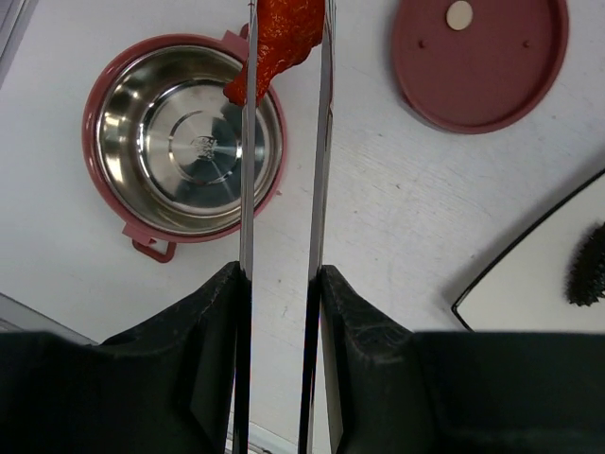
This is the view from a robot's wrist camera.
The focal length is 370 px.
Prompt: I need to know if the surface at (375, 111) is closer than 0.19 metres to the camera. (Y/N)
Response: N

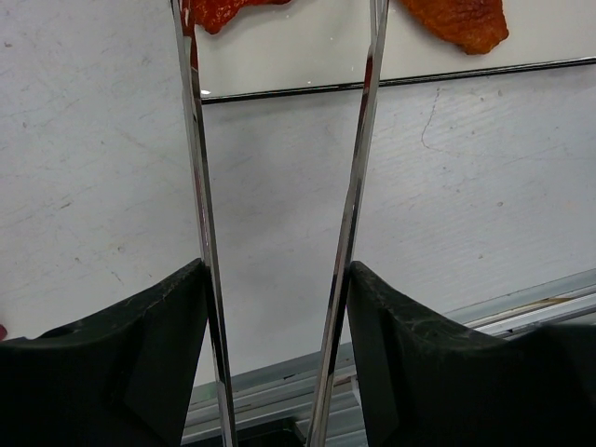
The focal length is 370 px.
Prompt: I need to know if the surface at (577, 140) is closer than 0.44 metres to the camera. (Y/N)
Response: Y

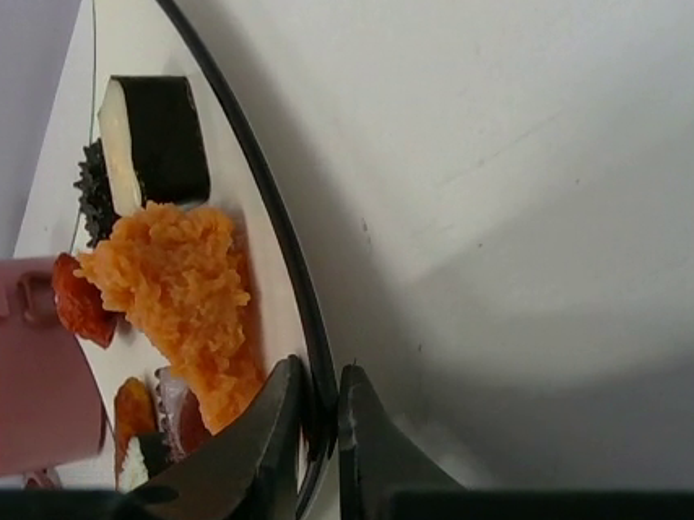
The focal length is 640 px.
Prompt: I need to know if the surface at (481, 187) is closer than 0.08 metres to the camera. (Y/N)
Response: N

